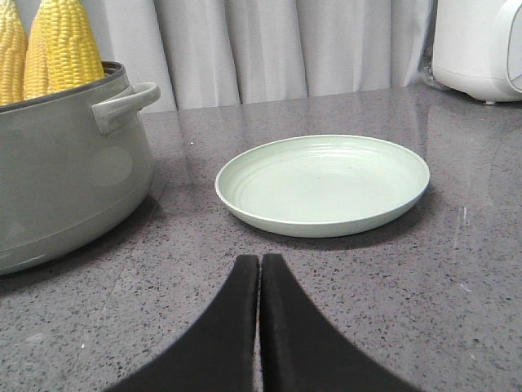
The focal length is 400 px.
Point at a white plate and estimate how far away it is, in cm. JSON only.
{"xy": [320, 185], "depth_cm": 40.6}
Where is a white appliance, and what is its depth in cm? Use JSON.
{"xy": [477, 42], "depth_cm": 55.8}
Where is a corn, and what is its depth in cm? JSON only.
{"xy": [13, 37], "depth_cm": 41.9}
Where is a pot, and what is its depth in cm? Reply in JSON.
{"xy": [77, 165], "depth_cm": 31.0}
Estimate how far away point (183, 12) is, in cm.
71.5
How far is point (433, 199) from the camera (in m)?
0.370
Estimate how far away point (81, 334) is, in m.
0.264
